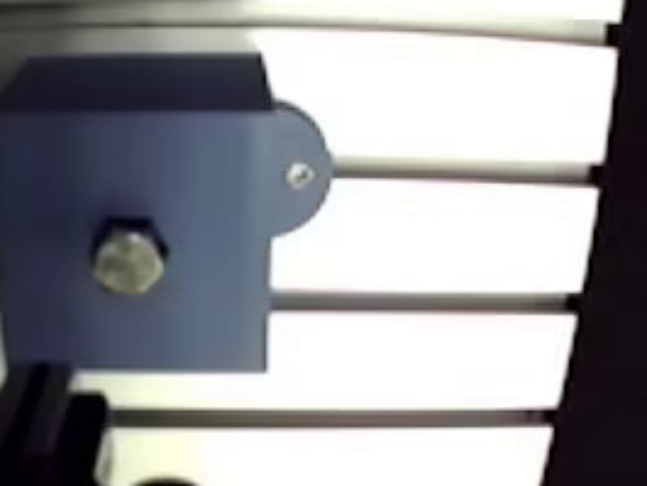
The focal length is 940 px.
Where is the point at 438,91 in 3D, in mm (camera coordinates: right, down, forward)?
(38, -50, 303)

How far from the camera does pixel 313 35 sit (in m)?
0.292

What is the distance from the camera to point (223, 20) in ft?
0.955

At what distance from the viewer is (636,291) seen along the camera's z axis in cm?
145.3

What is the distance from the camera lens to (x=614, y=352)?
1493mm

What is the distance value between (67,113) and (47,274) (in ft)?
0.145

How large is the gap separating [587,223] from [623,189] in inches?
43.89

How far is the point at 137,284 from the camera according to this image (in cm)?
23.5

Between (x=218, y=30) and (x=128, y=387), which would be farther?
(x=128, y=387)

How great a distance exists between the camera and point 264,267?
9.60 inches

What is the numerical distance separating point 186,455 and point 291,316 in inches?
2.82

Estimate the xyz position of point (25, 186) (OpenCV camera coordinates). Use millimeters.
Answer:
(-75, -15, 229)

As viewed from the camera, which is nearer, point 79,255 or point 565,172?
point 79,255

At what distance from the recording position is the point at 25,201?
0.230 m

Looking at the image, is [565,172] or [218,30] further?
[565,172]

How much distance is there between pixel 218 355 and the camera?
25.3 centimetres

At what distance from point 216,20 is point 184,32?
0.44 inches

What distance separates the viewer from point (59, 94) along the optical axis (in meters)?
0.241

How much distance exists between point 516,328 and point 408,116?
9.2 centimetres

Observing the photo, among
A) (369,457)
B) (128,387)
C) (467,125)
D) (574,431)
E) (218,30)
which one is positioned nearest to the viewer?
(218,30)

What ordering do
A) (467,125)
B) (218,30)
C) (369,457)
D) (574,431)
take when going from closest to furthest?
(218,30)
(467,125)
(369,457)
(574,431)

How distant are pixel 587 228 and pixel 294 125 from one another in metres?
0.114

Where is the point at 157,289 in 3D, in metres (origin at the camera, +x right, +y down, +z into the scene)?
(-0.044, 0.012, 0.244)
